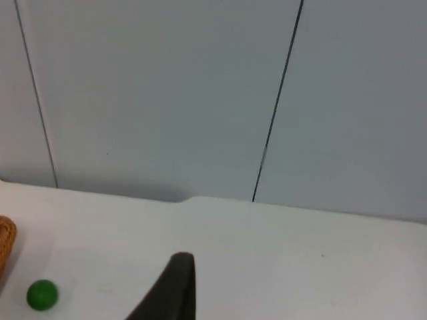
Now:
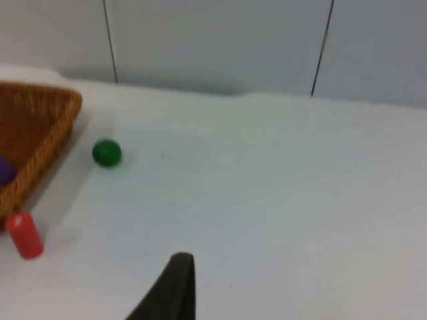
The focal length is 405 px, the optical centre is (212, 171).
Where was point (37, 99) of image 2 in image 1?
out of view
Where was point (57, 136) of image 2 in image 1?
out of view
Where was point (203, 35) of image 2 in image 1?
[146, 149]
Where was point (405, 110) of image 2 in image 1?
[339, 217]
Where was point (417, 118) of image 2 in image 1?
[350, 227]
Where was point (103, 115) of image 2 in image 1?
[40, 233]
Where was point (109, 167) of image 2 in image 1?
[44, 311]
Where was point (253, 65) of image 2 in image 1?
[195, 175]
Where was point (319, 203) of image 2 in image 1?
out of view
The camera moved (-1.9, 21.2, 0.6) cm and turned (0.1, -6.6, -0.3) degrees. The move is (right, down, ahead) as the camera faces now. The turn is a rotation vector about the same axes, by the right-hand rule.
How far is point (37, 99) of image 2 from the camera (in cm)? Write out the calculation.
Same point in image 1: out of view, so can't triangulate
Estimated depth ≈ 69.0 cm
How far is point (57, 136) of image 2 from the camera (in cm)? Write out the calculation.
Same point in image 1: out of view, so can't triangulate
Estimated depth ≈ 59.8 cm
